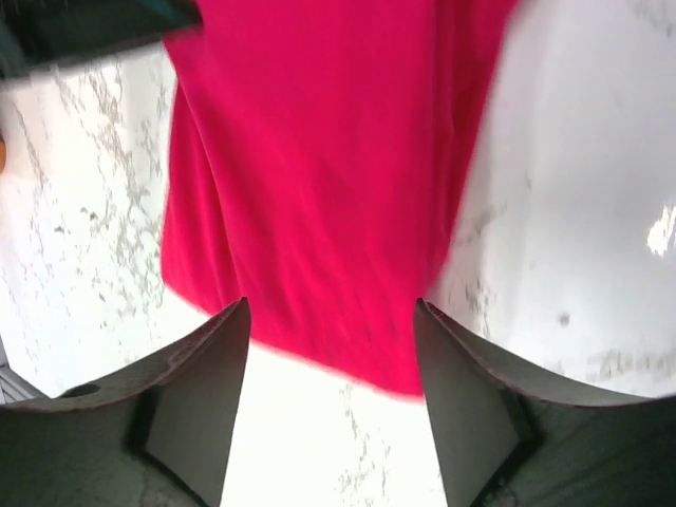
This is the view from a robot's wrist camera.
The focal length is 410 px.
Input: i need the depth for the surface at (259, 49)
(A) 0.557 m (B) 0.938 m (C) 0.331 m (D) 0.197 m
Output: (D) 0.197 m
Input: What distance is the surface at (468, 244) from the camera at?
(A) 0.200 m (B) 0.120 m (C) 0.072 m (D) 0.332 m
Output: (A) 0.200 m
Input: Quick one: the surface at (20, 246) or the surface at (446, 260), which is farther out from the camera?
(A) the surface at (20, 246) (B) the surface at (446, 260)
Output: (A) the surface at (20, 246)
